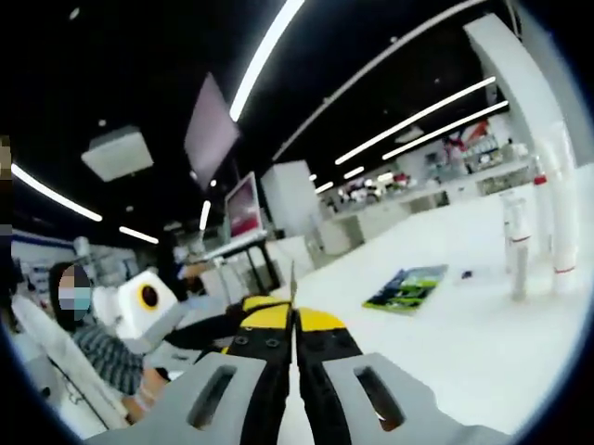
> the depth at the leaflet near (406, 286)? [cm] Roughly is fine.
about 31 cm
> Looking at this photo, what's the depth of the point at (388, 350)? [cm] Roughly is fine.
about 18 cm
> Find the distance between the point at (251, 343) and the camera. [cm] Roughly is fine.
about 7 cm
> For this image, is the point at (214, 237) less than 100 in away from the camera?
nope
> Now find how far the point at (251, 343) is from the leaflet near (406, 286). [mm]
about 334 mm
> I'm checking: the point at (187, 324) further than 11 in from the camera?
nope
